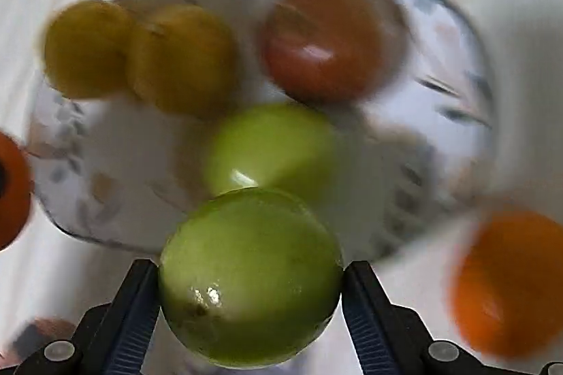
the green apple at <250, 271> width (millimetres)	48
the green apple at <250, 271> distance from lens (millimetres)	97
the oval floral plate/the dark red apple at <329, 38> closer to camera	dark red apple
